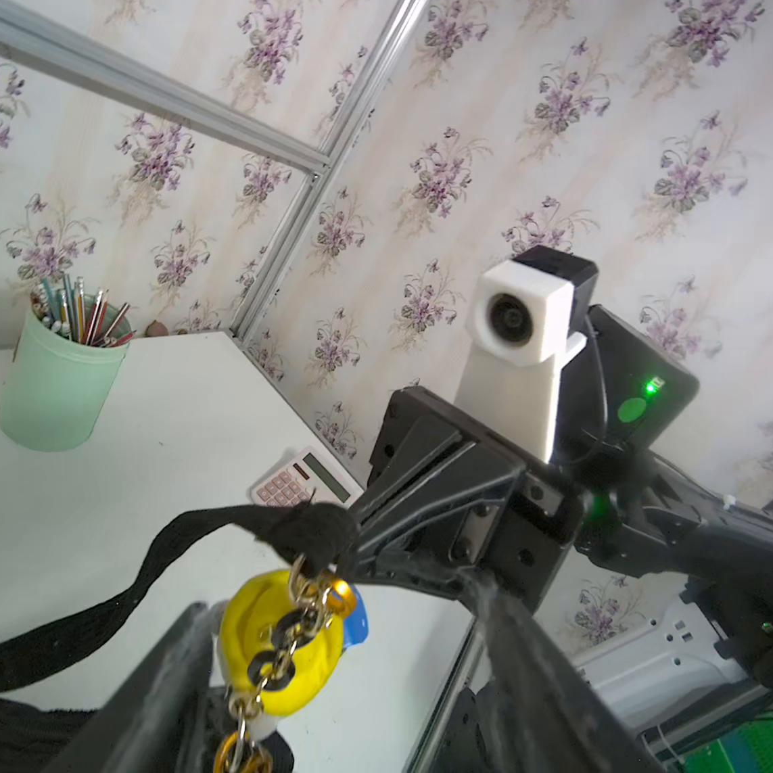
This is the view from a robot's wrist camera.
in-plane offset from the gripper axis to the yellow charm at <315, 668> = left by 0 in, down by 2 in
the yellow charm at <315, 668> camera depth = 6 in
